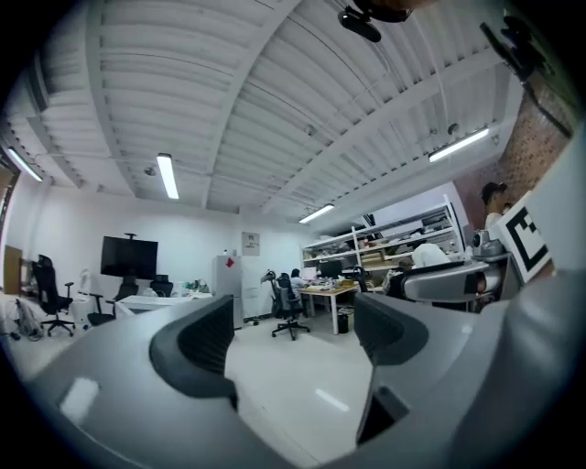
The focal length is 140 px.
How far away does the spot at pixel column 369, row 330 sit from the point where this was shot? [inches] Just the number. 2.4
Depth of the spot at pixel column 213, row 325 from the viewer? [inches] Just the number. 2.1
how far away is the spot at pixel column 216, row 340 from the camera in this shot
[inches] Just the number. 2.2
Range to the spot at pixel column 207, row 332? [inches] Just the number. 1.9
